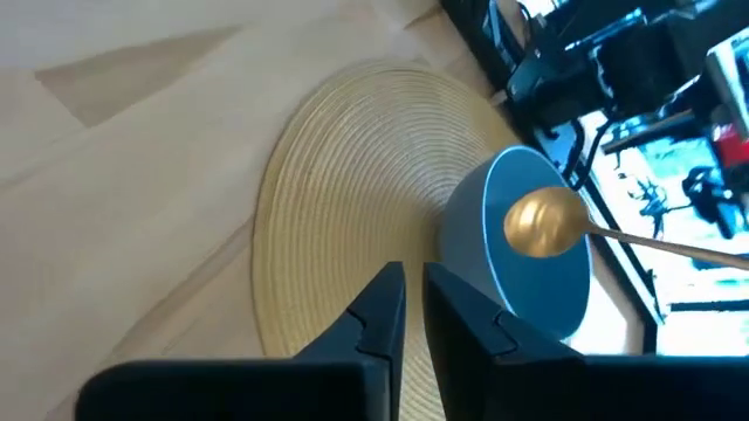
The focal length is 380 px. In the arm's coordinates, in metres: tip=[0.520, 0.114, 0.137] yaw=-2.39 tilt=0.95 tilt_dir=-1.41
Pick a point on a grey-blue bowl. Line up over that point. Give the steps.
Grey-blue bowl: at (540, 287)
Spot straight below the gripper: (251, 317)
Gap right in the image ≈ 0.217 m
Gap up in the image ≈ 0.036 m
Image right, in the arm's axes = (cos(yaw), sin(yaw)) = (cos(-2.39), sin(-2.39)) = (-0.731, -0.683)
Image up, in the arm's axes = (-sin(yaw), cos(yaw)) = (0.683, -0.731)
Move = gap right × image right + gap up × image up = 0.217 × (-0.731, -0.683) + 0.036 × (0.683, -0.731) = (-0.134, -0.175) m
Target = tip + move = (0.520, 0.114) + (-0.134, -0.175) = (0.386, -0.061) m
Length of the move = √((-0.134)² + (-0.175)²) = 0.220 m
Lined up already (within 0.02 m)? 0.220 ≥ 0.02, so no
